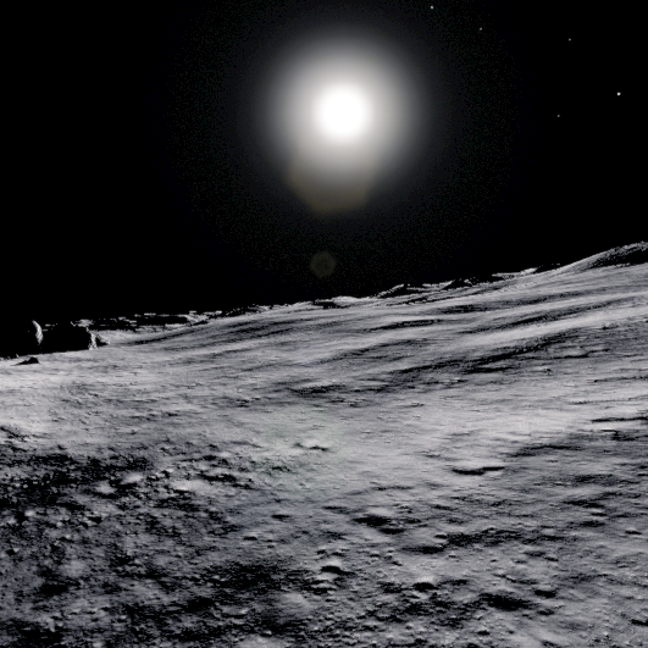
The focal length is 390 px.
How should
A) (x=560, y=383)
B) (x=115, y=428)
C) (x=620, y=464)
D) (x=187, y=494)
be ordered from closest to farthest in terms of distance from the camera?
(x=620, y=464) → (x=187, y=494) → (x=560, y=383) → (x=115, y=428)

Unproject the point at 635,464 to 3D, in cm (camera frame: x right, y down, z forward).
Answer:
(1117, 503, 1444)

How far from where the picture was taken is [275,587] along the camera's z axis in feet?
36.8

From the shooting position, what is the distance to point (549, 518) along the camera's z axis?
39.9 feet

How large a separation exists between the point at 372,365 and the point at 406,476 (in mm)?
24030

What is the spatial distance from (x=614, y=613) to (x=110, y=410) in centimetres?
3371

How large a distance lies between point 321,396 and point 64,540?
18.8m

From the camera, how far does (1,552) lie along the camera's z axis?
1492 cm

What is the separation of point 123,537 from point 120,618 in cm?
425

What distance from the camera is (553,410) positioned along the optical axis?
21141mm

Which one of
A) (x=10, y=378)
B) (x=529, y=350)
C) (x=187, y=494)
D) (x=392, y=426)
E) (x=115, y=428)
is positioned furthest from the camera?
(x=10, y=378)

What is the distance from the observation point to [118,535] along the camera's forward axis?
1506 cm

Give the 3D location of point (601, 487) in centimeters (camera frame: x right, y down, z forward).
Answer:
(916, 541, 1333)

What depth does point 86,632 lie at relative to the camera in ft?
35.2

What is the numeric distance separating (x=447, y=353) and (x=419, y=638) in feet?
107

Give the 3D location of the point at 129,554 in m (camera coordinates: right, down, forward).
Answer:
(-6.73, 7.98, 13.83)

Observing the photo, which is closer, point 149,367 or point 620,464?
point 620,464

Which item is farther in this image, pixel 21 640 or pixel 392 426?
pixel 392 426

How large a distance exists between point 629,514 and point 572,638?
525 cm

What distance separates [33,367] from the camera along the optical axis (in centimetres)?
6050

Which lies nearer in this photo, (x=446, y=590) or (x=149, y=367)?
(x=446, y=590)

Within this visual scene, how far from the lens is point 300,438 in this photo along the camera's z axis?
73.6ft

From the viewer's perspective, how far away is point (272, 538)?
44.1 feet
